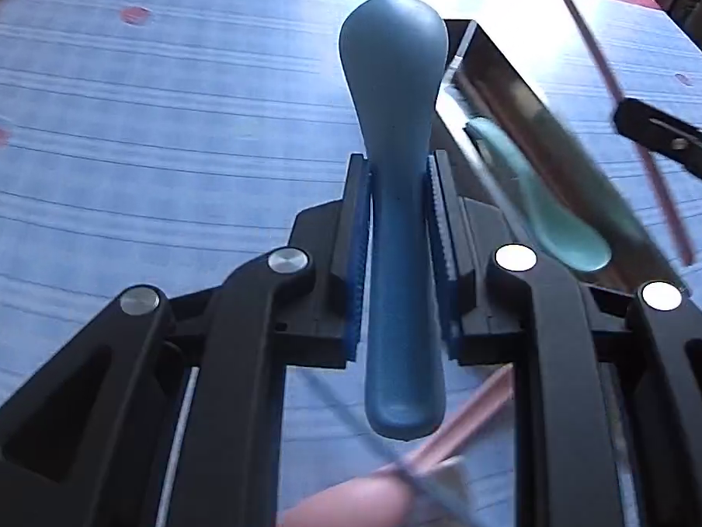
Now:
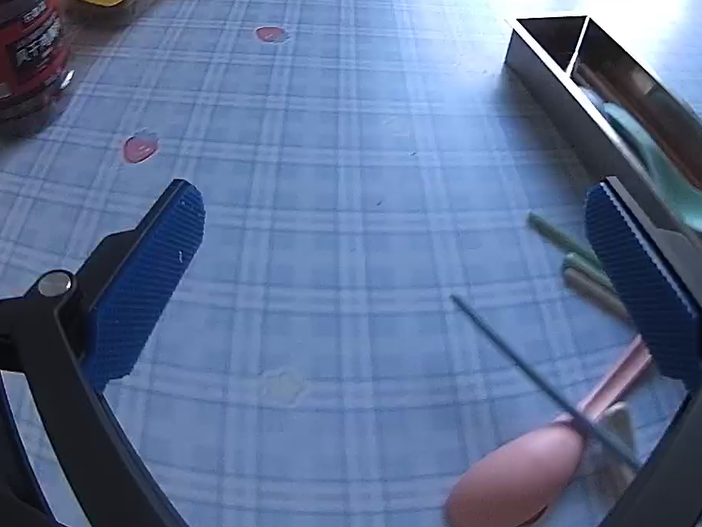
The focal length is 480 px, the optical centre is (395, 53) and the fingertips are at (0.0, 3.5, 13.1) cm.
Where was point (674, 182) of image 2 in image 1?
[550, 212]
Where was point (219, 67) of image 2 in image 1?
[79, 50]
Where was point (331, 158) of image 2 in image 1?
[173, 160]
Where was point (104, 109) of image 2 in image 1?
out of view
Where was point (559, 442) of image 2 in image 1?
[383, 492]
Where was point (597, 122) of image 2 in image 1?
[456, 139]
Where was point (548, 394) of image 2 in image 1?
[368, 441]
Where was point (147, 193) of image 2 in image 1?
out of view
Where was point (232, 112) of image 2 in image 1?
[83, 102]
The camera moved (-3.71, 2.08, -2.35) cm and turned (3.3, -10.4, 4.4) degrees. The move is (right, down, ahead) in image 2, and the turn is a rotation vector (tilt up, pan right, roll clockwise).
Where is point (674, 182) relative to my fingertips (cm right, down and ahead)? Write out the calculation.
Match in image 1: (550, 212)
Lens distortion: too large to triangulate
Depth by eye: about 28.4 cm
Right of the camera: about 19.4 cm
Down from the camera: about 9.0 cm
Offset = (right, down, depth) - fingertips = (19.4, 9.0, 28.4) - (0.0, 3.5, 13.1) = (19.4, 5.5, 15.3) cm
Between the fingers? no
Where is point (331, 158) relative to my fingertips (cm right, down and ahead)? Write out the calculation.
Match in image 1: (173, 160)
Lens distortion: too large to triangulate
Depth by eye: about 29.5 cm
Right of the camera: about -4.0 cm
Down from the camera: about 6.6 cm
Offset = (right, down, depth) - fingertips = (-4.0, 6.6, 29.5) - (0.0, 3.5, 13.1) = (-4.0, 3.1, 16.4) cm
Between the fingers? no
